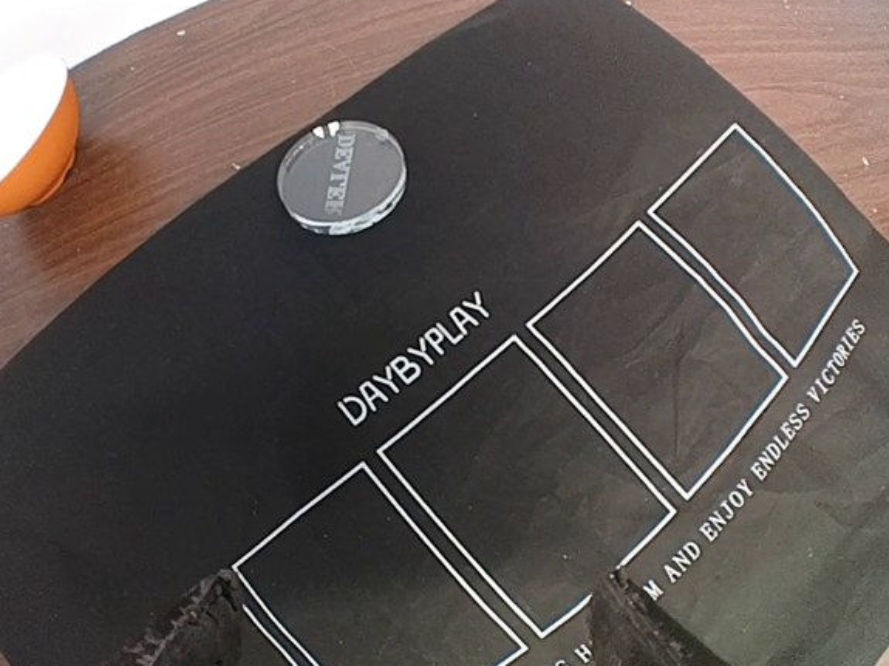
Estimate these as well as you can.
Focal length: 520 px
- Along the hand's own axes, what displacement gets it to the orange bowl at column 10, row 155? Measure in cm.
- left 22.8 cm; up 8.9 cm; forward 17.6 cm
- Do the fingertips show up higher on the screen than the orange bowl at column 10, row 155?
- no
